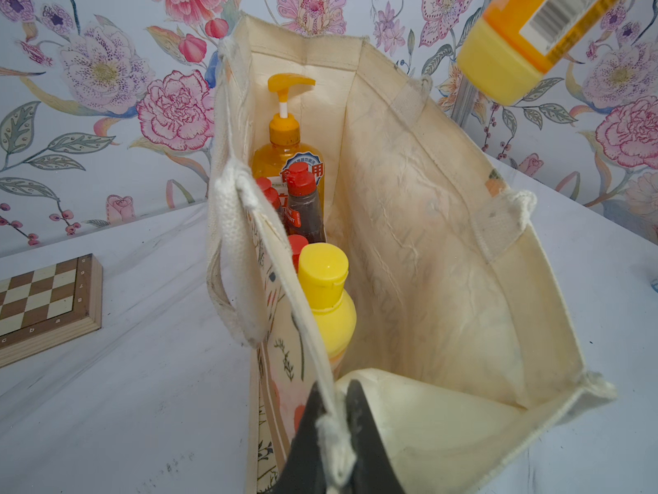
Taking the yellow-capped bottle at column 326, row 290 as the reference, how far behind it is the pump bottle at column 287, row 145 in depth? Report lengths in centimeters.
=> About 16.9 centimeters
How far apart, point to point, are the yellow-capped bottle at column 326, row 290 and the pump bottle at column 287, row 145? Report lengths in centimeters.
=> About 21.8 centimeters
distance camera the spot at column 84, row 16
Report lengths in centimeters.
=> About 39.3 centimeters
Need depth of the spot at column 36, row 381 from the camera. Report lengths in centimeters.
=> About 34.6 centimeters
Depth reading at the spot at column 174, row 472? Report lengths in centimeters.
=> About 28.7 centimeters
Depth estimate for the spot at column 116, row 66, please. Report lengths in centimeters.
=> About 43.9 centimeters
Guess how far the spot at column 163, row 168 is from the lens. Report lengths in centimeters.
=> About 55.4 centimeters
Would the spot at column 109, row 228 be more than 70 centimeters from the camera in this shot? (yes/no)
=> No
